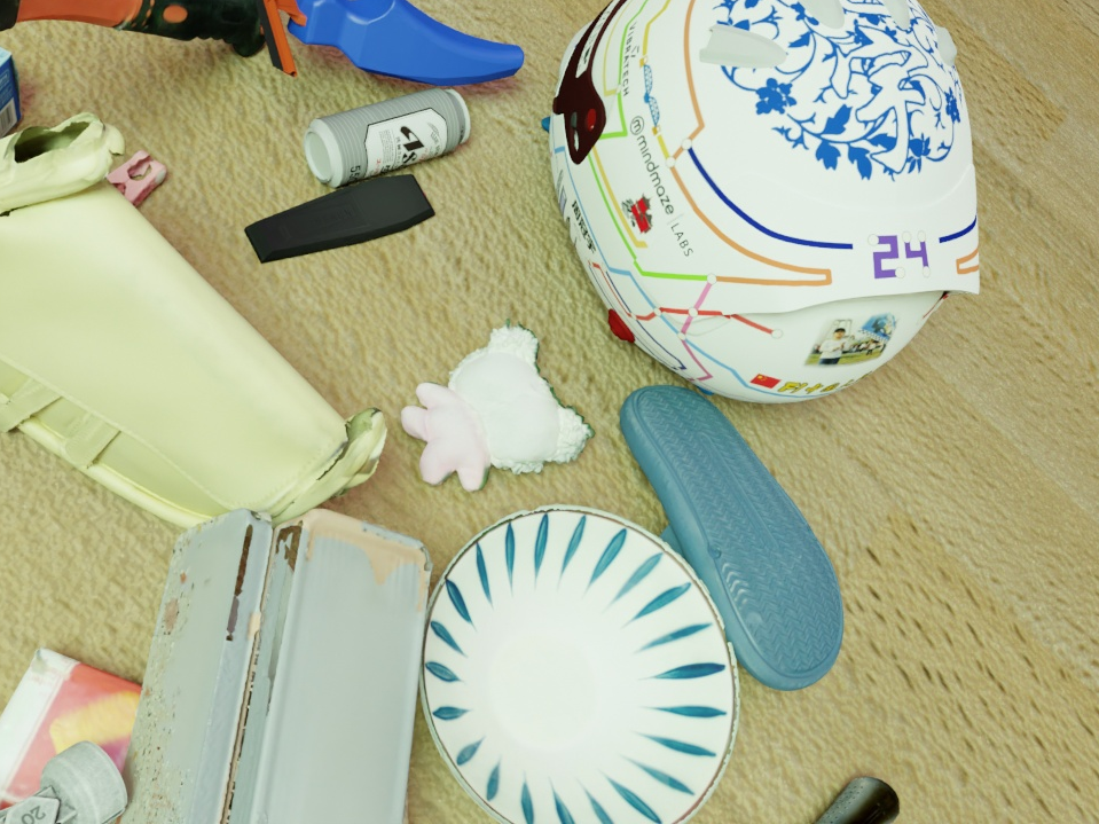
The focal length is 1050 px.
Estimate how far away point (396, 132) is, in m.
0.670
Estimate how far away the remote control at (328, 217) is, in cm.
67.4
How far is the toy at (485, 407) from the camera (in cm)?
63.3
